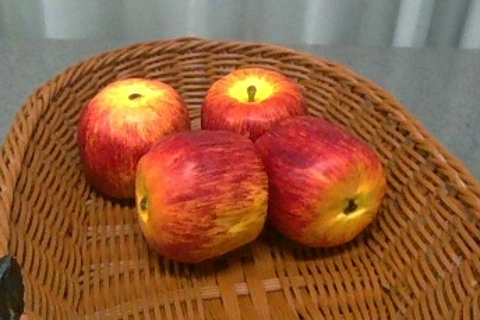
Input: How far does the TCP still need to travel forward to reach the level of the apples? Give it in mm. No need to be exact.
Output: 139 millimeters
